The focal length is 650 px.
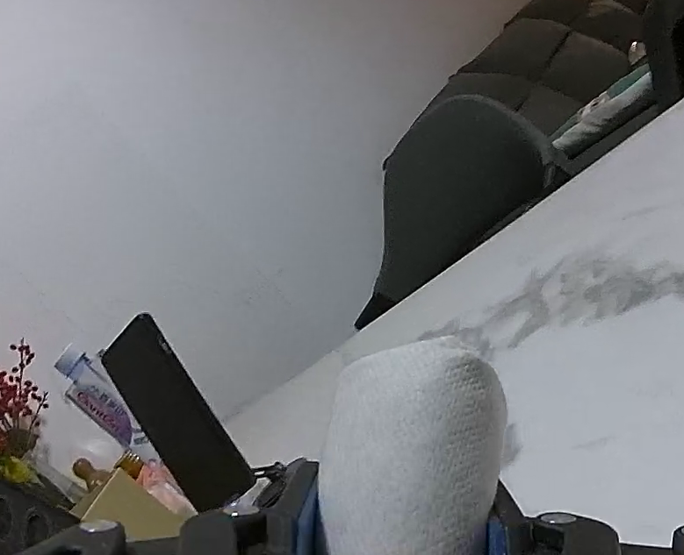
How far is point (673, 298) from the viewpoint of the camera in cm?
29.0

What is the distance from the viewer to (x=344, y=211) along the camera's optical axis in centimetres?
148.9

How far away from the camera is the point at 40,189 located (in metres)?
1.07

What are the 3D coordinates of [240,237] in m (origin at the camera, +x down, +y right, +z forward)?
(-0.081, -0.202, 1.289)

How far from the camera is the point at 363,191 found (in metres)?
1.55

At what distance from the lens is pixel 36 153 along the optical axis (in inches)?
43.23

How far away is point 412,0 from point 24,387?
1.87 m

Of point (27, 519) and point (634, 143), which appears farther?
point (634, 143)

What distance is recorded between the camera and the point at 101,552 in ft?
0.27

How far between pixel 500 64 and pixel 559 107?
289mm

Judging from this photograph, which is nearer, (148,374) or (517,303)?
(517,303)

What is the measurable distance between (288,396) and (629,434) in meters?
0.59

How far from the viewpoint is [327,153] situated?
1543mm

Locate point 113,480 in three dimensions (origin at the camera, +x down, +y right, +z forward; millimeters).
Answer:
(178, -208, 543)

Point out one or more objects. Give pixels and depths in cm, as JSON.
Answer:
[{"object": "shopping bag", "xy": [411, 459], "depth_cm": 10.8}]

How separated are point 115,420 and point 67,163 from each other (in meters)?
0.70

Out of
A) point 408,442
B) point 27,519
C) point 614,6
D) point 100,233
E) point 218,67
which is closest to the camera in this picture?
point 408,442

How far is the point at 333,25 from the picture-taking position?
181.4 cm
